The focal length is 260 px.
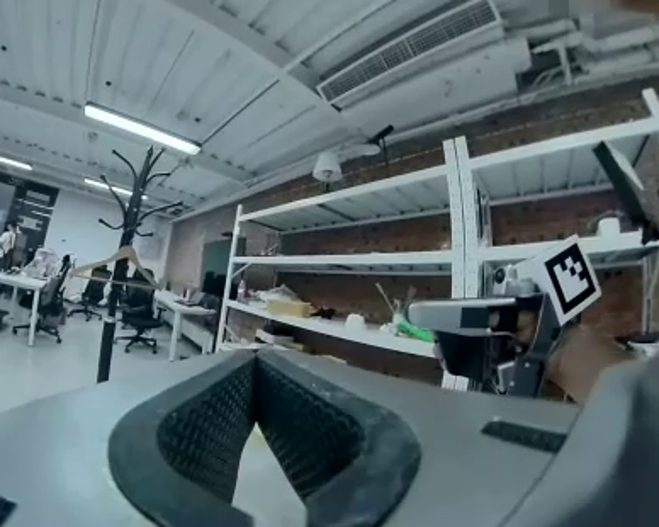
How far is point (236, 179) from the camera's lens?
3.39m

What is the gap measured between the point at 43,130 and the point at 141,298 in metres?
3.03

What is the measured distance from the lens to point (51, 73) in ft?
3.49

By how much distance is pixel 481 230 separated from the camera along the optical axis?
1.58 meters

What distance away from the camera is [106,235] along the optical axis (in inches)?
167.65

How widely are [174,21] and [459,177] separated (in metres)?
2.04

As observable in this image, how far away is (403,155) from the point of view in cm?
212.1

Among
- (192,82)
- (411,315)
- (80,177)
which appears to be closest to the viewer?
(411,315)

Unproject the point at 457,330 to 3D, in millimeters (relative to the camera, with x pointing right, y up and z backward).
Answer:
(126, -66, -254)

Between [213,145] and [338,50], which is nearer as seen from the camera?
[338,50]

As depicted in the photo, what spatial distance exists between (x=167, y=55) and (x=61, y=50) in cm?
102.4

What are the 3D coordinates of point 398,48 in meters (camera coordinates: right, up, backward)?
(0.506, 1.258, -1.289)

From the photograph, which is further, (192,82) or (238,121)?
(238,121)

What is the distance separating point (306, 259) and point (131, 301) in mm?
3006

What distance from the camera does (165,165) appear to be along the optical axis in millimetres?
3247

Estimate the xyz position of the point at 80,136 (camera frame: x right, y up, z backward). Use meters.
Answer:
(-3.385, 1.757, -2.179)

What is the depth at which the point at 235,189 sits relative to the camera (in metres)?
3.88

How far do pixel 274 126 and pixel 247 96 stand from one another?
1.705ft

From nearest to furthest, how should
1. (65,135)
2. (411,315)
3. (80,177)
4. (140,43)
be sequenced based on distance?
(411,315) < (140,43) < (65,135) < (80,177)

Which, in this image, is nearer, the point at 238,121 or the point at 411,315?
the point at 411,315

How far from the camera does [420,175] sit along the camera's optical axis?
1391 mm

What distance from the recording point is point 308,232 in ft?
8.73

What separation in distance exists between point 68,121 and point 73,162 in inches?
77.16
